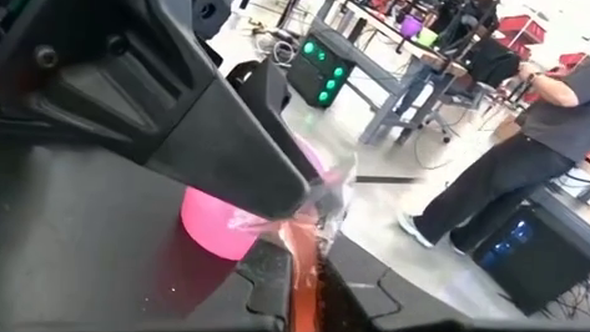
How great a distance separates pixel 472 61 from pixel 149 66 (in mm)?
3872

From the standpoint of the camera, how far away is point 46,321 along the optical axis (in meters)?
0.29

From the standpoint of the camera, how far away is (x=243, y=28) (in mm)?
4194

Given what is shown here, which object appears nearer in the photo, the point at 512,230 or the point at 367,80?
the point at 512,230

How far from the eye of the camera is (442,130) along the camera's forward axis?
4.38 meters

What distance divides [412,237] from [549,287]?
0.81 m

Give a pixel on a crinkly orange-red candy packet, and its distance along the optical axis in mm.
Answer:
[303,315], 86 mm

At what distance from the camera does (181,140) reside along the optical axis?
0.11 meters

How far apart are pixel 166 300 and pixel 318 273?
0.32 metres

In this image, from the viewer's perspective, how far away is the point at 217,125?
4.20 inches

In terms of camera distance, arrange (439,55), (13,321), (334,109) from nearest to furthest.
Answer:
(13,321), (439,55), (334,109)

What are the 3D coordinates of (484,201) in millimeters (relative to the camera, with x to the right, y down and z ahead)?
(1089, 207, 2455)

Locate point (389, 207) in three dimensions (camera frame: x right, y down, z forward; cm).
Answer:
(62.3, 28.0, 277.5)

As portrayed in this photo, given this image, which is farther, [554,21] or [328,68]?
[554,21]

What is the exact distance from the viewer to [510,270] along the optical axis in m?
2.64

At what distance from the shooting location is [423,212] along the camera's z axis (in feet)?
8.77

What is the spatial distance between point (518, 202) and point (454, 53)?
4.469ft

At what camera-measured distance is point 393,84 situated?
10.730 ft
